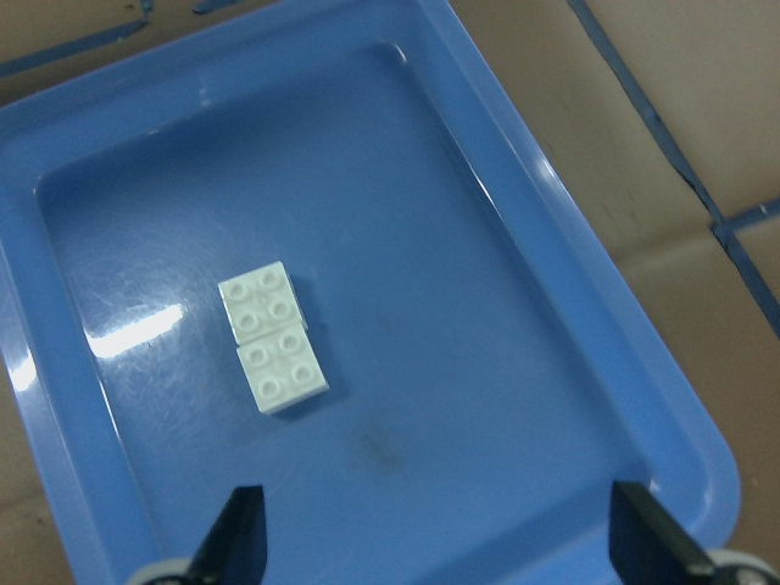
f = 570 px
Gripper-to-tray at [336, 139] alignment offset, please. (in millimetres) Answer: 43 to the left, 124 up
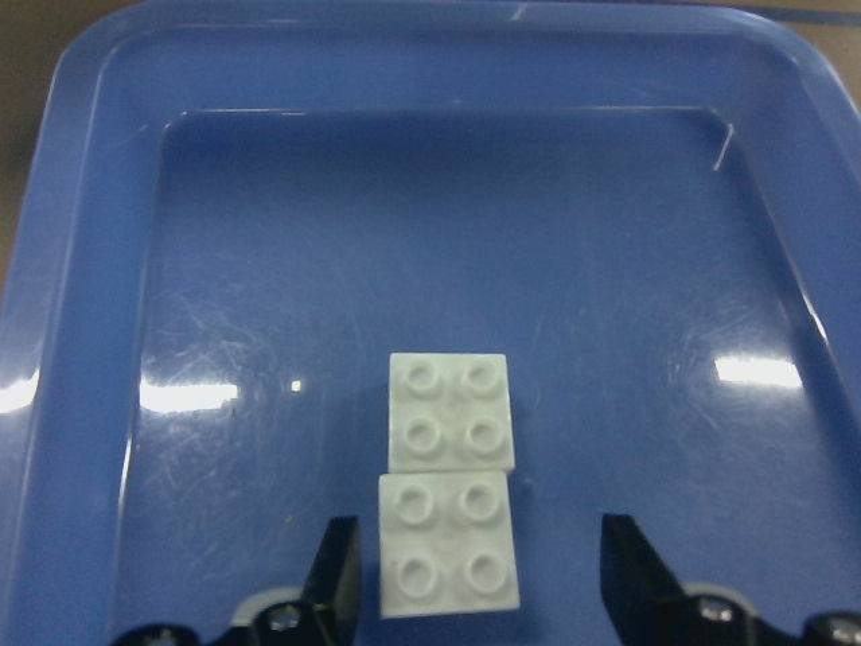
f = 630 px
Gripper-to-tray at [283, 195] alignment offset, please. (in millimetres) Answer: 63 to the left, 95 up
